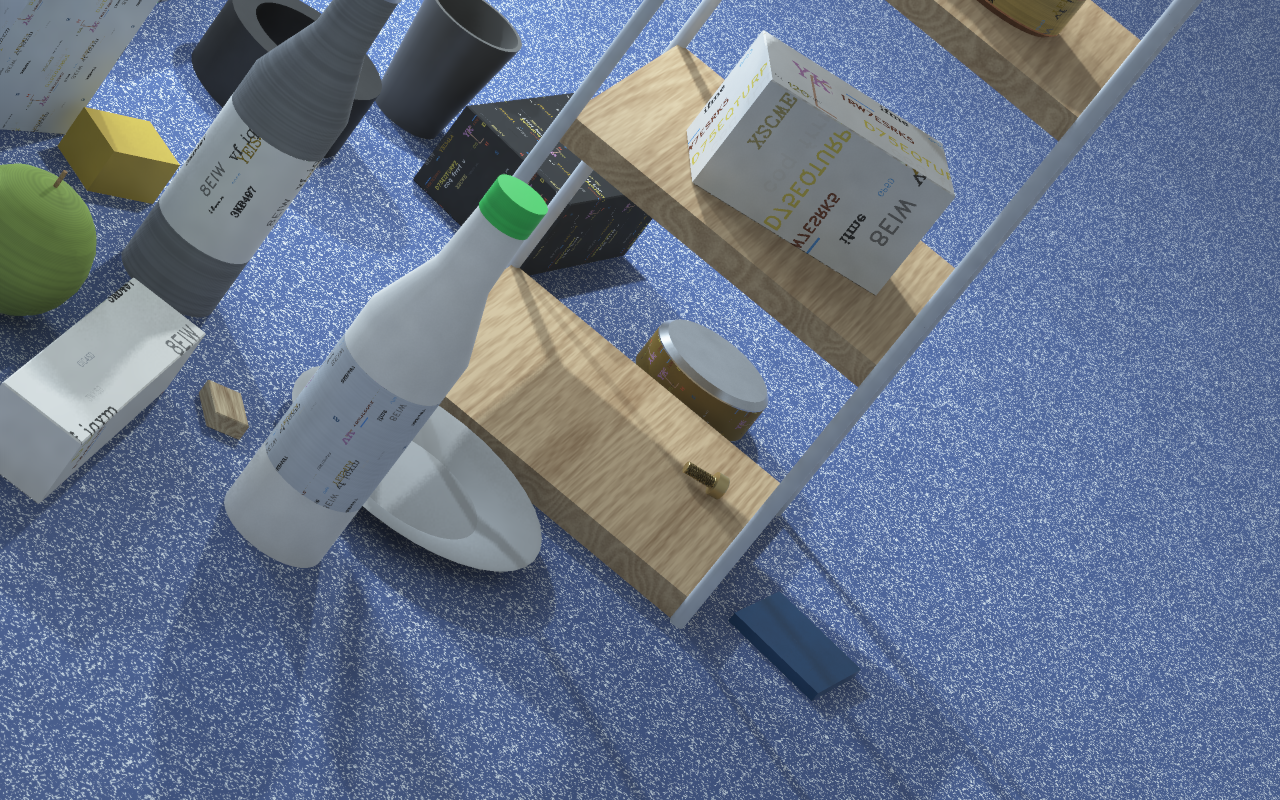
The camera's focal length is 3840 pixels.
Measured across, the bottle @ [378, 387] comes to 0.06 m.
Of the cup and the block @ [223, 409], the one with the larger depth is the cup.
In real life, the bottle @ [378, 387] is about 0.24 m long.
